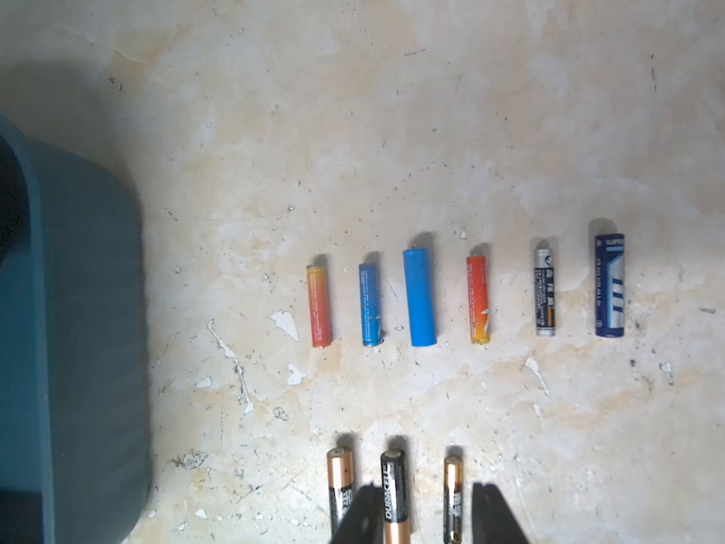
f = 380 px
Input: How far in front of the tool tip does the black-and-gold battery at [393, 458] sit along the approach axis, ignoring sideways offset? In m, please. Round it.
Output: Still 0.08 m.
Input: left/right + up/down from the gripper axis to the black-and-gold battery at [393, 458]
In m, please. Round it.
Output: It's 0.01 m left and 0.08 m down in the gripper's frame.
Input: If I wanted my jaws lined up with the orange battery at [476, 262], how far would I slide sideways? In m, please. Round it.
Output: Roughly 0.03 m right.
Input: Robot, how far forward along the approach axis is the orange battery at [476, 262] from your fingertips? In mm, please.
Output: Around 122 mm to go.
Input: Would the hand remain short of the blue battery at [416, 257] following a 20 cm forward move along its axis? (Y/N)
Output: N
